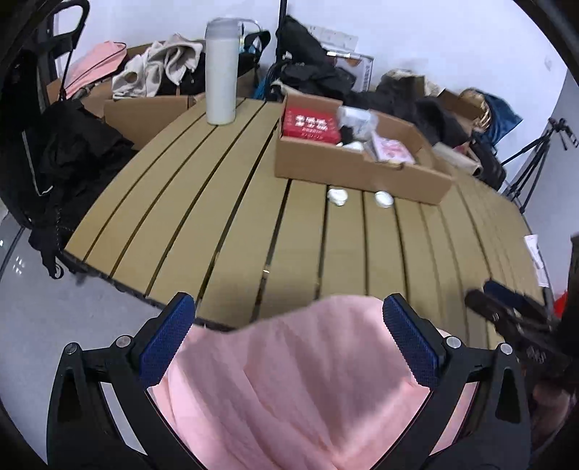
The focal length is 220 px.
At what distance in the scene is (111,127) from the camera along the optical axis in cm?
50.2

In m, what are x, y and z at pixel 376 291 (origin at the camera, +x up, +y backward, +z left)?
(-0.072, -0.241, -0.105)

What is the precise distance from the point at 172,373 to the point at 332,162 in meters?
0.317

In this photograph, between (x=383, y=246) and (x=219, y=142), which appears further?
(x=219, y=142)

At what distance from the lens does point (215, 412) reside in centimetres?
12.0

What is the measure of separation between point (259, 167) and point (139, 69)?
0.576m

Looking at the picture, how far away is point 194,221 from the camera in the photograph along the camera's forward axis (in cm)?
26.3

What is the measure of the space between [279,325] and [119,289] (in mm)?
184

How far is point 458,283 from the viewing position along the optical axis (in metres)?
0.264

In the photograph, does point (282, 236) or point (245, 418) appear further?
point (282, 236)

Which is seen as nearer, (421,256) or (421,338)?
(421,338)

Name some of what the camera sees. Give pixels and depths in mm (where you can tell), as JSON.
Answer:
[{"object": "black cart", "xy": [43, 145]}, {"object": "slatted table", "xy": [232, 231], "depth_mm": 263}, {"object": "tripod", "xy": [539, 153]}, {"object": "red packet", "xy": [310, 124], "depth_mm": 392}, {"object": "tall white flask", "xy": [221, 69], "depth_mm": 316}, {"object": "paper slip", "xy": [536, 253]}]

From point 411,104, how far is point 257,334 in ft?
2.246

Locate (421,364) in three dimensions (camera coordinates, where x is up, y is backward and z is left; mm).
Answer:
(-51, -61, -51)

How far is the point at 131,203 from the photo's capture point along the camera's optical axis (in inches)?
10.37

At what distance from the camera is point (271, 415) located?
11.6 cm

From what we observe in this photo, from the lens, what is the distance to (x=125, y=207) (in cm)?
25.8

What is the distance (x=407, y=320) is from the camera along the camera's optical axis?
7.9cm
